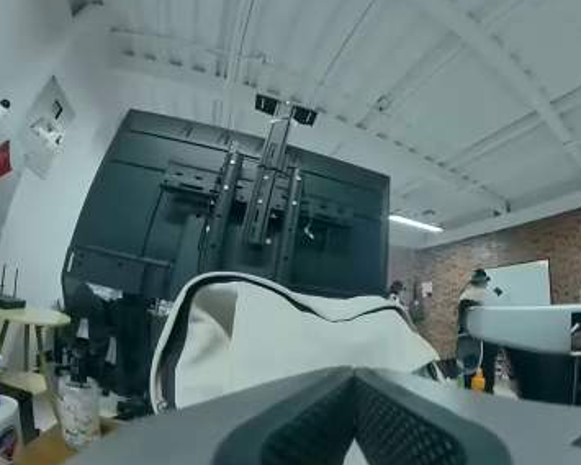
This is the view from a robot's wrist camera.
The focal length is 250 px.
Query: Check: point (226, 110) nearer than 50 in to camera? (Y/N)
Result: N
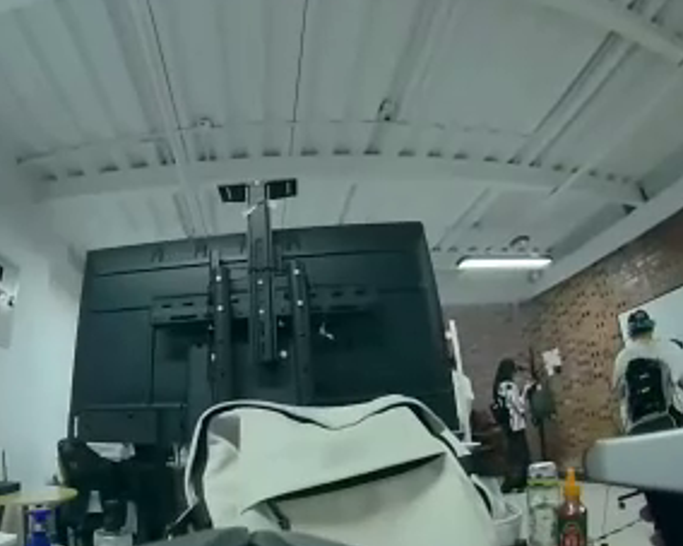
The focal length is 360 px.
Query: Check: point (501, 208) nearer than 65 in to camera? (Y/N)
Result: N
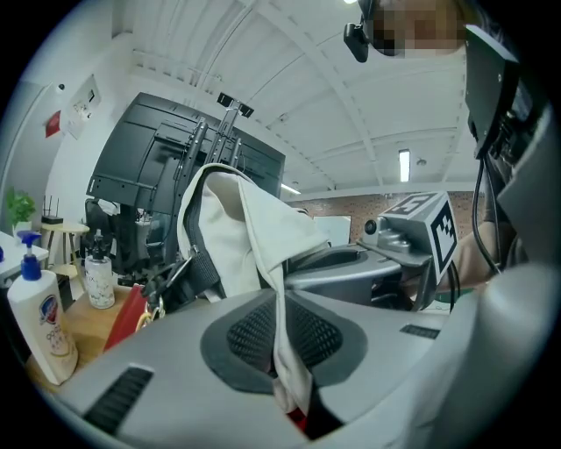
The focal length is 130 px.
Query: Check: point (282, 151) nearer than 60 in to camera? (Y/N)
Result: N
